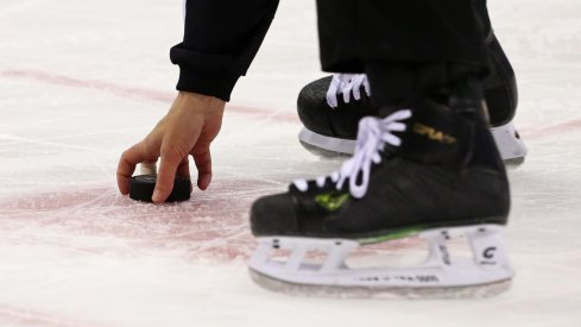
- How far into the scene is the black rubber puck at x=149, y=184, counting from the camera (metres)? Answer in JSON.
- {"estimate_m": 2.40}
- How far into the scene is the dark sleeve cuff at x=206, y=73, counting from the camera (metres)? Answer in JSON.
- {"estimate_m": 2.34}
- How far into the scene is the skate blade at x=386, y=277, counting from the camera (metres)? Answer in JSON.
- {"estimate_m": 1.95}
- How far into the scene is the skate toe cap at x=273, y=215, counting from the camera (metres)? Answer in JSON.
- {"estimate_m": 1.98}
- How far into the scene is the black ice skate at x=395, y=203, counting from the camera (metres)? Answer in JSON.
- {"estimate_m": 1.96}
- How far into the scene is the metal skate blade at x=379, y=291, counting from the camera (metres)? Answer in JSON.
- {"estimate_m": 1.95}
